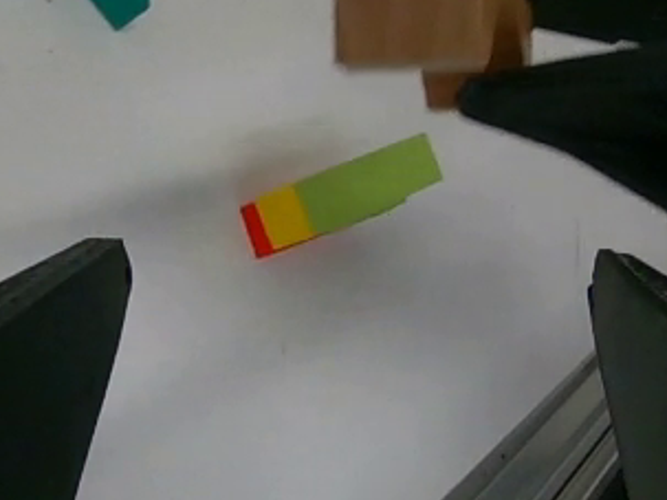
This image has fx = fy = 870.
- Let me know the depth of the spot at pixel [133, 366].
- 33.9cm
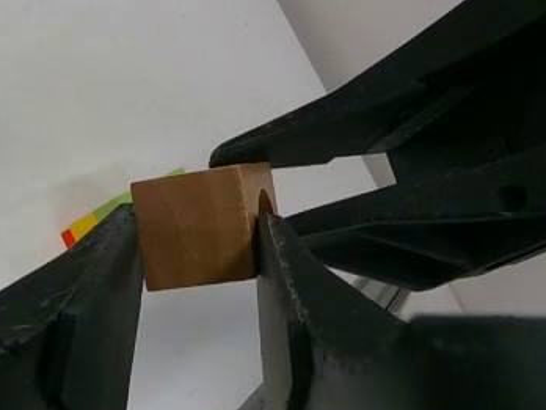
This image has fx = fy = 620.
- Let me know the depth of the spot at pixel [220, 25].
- 70.0cm
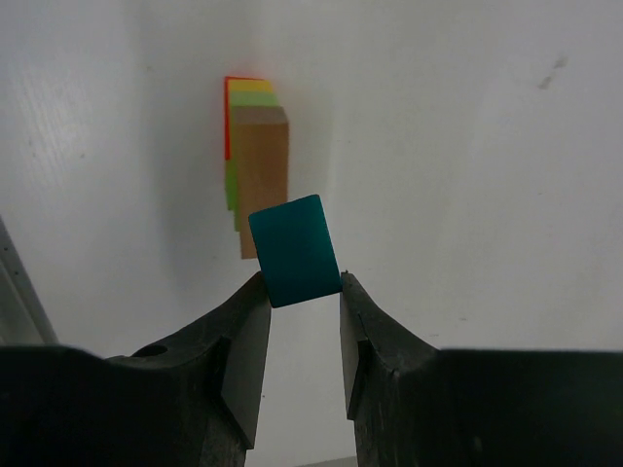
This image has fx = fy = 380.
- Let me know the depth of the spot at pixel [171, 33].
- 21.2cm
